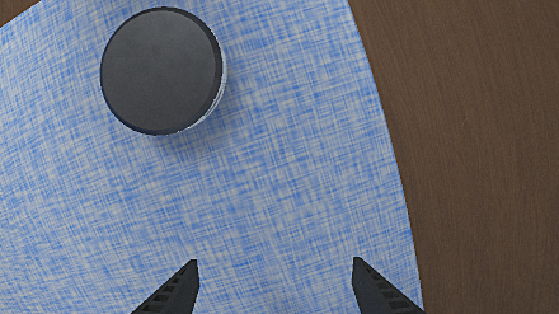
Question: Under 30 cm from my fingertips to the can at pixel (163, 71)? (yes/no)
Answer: yes

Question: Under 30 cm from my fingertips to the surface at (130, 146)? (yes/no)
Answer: yes

